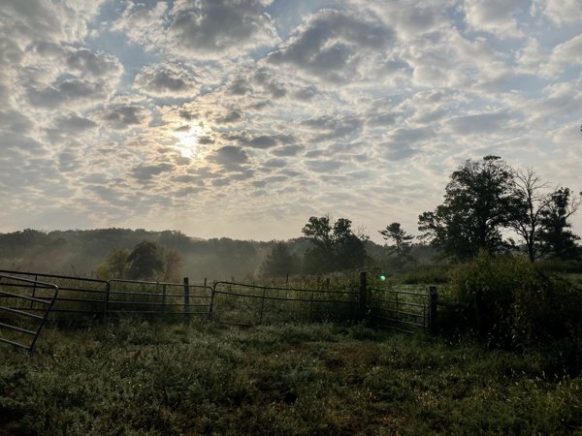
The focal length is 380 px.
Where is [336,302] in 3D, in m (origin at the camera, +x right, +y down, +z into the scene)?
(2.14, 4.02, 18.03)

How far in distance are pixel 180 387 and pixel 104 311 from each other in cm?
694

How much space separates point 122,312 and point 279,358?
281 inches

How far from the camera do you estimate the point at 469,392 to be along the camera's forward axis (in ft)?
26.9

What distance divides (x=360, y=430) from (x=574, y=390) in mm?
4223

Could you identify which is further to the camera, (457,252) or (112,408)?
(457,252)

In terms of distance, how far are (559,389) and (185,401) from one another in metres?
7.15

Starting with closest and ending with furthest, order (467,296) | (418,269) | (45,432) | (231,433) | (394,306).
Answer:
(45,432) → (231,433) → (467,296) → (394,306) → (418,269)

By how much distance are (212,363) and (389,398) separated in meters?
4.08

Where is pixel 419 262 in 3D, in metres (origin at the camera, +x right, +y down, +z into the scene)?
(26.03, 8.94, 77.06)

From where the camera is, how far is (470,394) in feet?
26.8

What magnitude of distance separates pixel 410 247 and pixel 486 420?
229 feet

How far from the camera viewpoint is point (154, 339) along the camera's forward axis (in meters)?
11.4

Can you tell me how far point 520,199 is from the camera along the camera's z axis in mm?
43969

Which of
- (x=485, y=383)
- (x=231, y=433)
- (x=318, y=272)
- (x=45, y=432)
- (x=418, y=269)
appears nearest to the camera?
(x=45, y=432)

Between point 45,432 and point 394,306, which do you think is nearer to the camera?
point 45,432

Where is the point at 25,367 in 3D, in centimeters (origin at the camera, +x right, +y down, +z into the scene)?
(-489, 276, 702)

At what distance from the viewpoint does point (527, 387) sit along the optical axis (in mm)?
7754

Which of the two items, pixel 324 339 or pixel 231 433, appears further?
pixel 324 339

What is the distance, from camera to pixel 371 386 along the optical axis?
8.98m

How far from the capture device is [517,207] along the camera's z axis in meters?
43.2

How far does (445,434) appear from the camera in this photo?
6488 mm

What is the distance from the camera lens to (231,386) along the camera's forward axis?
792 centimetres
